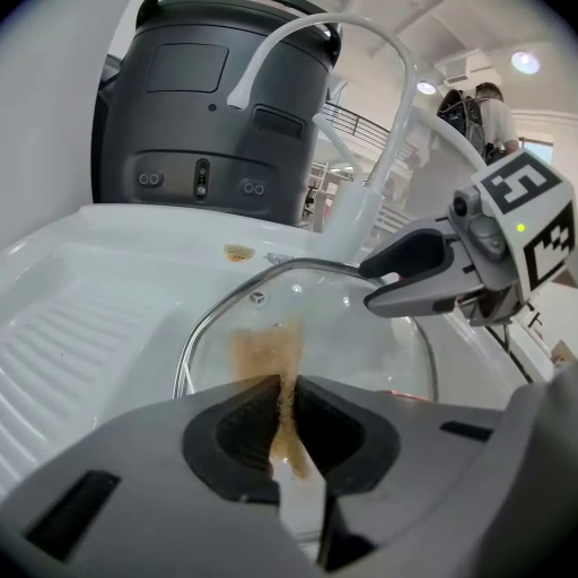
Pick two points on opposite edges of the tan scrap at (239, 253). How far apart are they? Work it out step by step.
True size ~ 3.8 cm
Edge pixels: (224, 253), (253, 253)
Size in the image = 253 - 224 = 29 px
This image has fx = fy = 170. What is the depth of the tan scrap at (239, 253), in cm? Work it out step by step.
Distance from the camera = focal length * true size / size in the image = 170 * 3.8 / 29 = 22.3 cm
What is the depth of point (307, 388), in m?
0.087
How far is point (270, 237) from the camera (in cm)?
25.1
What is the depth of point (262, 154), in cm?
32.6
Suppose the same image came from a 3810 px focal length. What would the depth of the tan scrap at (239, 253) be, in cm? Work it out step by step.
Distance from the camera = focal length * true size / size in the image = 3810 * 3.8 / 29 = 499.2 cm
